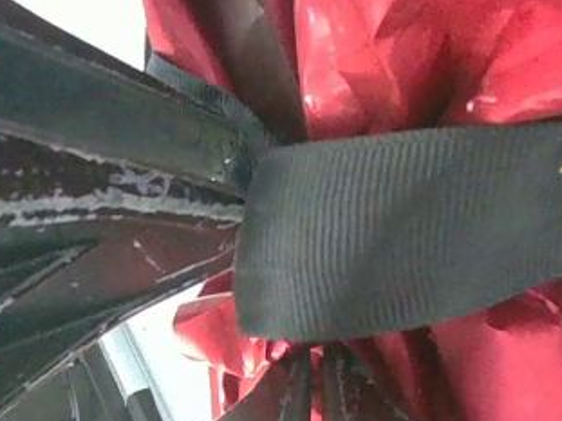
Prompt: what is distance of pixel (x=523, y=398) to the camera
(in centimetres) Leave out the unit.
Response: 9.7

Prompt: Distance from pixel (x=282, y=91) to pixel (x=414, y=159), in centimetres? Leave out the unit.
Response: 3.1

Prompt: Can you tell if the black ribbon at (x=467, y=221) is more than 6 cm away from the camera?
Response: Yes.

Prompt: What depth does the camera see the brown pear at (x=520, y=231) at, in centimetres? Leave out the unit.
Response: Not in frame.

